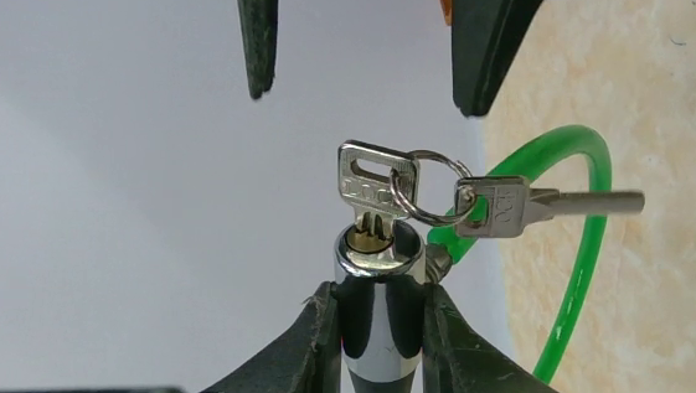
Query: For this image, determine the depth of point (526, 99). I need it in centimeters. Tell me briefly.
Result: The distance from the camera to point (526, 99) is 59.8 centimeters.
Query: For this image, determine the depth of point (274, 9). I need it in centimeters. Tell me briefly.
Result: The distance from the camera to point (274, 9) is 11.6 centimeters.
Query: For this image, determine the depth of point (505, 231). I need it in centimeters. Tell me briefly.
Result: The distance from the camera to point (505, 231) is 12.3 centimeters.
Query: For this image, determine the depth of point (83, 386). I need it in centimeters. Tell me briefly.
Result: The distance from the camera to point (83, 386) is 61.3 centimeters.
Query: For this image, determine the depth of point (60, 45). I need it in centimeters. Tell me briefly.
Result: The distance from the camera to point (60, 45) is 69.5 centimeters.
